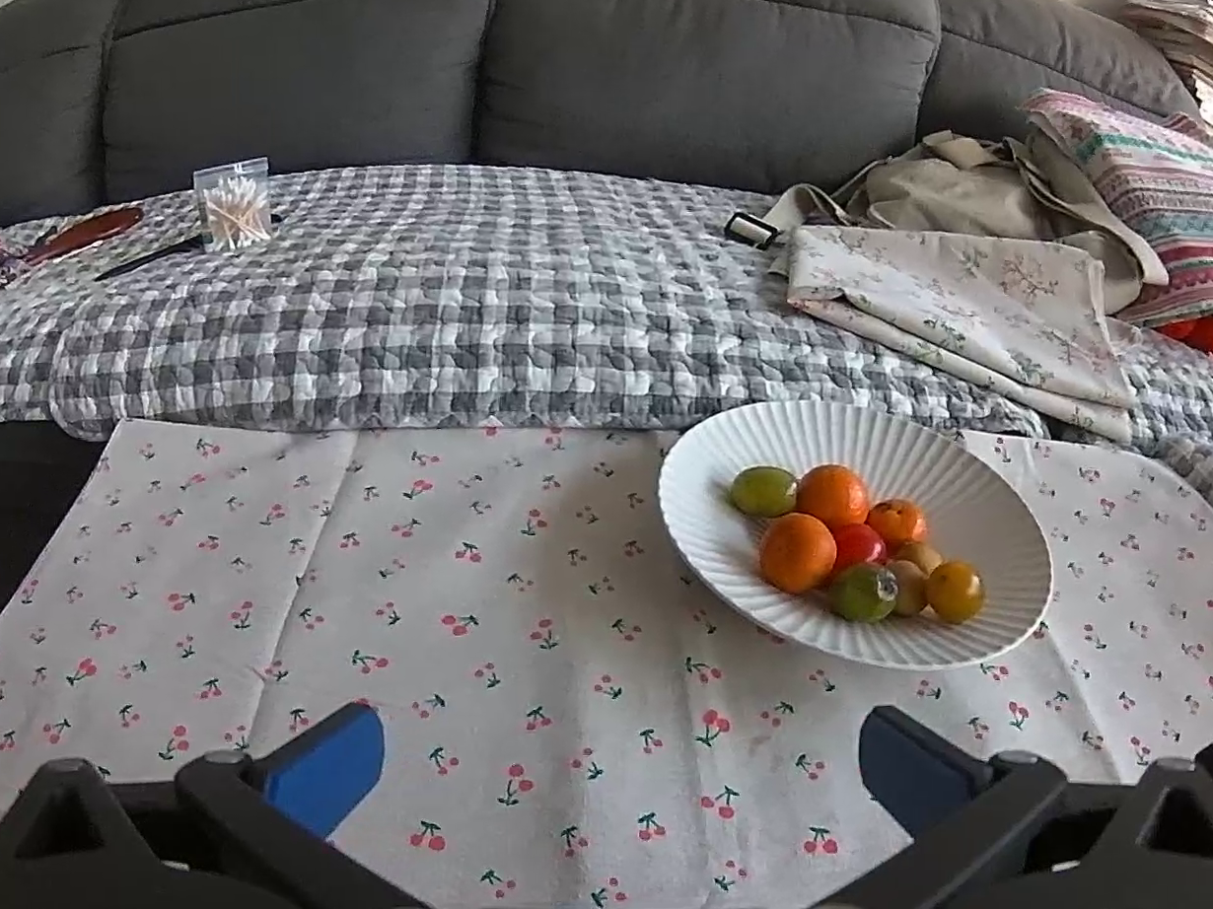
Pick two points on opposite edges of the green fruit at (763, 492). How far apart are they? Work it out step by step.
True span ≈ 3.5 cm
Endpoints: (729, 492), (795, 492)
Apparent span = 795 - 729 = 66 px
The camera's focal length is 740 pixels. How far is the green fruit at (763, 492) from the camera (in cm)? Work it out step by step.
Depth = focal length · true span / apparent span = 740 · 3.5 / 66 = 39.2 cm
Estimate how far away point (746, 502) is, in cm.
38.4
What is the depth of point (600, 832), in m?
0.265
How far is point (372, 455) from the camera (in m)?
0.441
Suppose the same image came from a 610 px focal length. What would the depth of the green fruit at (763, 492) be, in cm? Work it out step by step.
Depth = focal length · true span / apparent span = 610 · 3.5 / 66 = 32.3 cm
